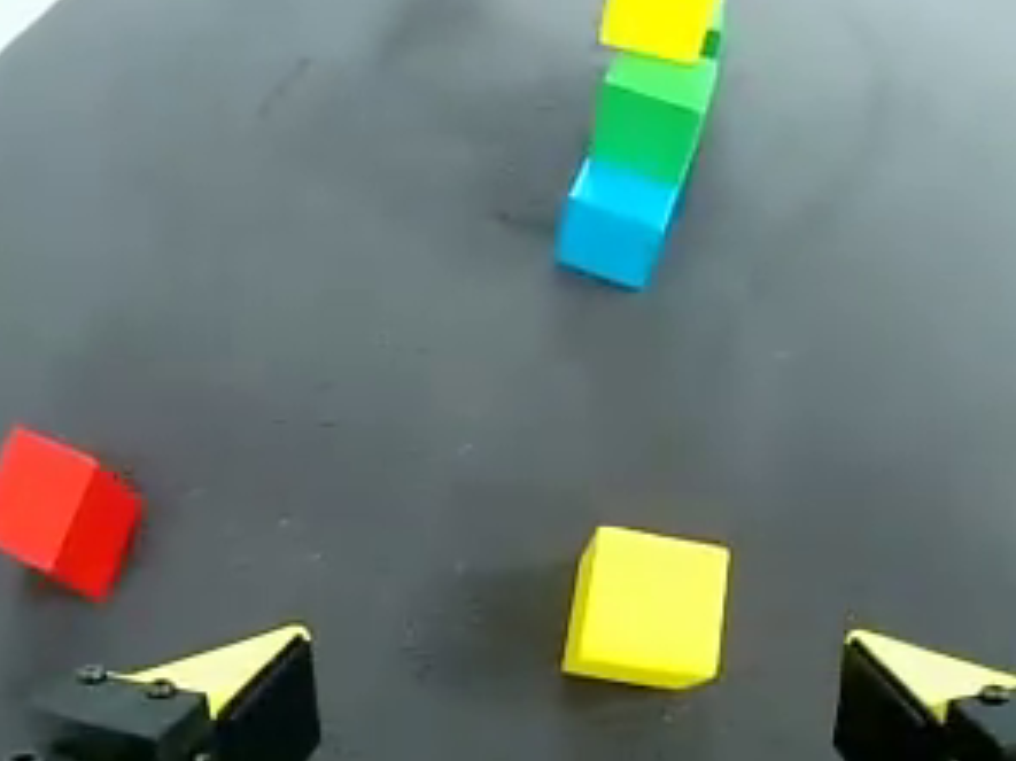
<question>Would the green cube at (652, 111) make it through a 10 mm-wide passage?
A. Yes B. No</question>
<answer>B. No</answer>
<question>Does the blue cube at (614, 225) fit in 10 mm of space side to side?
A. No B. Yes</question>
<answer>A. No</answer>
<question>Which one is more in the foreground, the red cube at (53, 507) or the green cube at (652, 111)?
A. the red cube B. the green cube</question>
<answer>A. the red cube</answer>
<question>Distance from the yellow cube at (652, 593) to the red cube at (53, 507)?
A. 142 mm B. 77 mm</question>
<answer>A. 142 mm</answer>
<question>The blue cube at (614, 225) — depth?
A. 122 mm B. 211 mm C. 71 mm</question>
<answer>B. 211 mm</answer>
